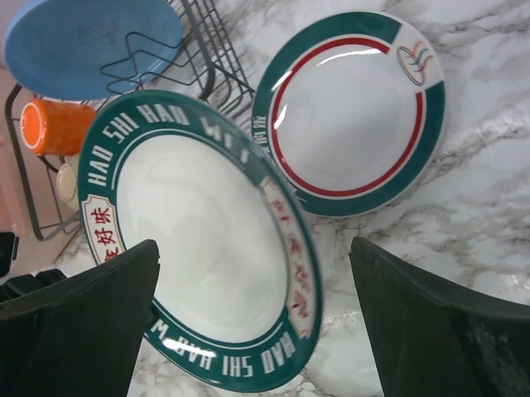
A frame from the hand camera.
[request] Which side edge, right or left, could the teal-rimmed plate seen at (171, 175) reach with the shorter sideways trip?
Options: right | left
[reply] left
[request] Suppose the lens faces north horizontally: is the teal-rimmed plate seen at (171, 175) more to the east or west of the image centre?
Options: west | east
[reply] west
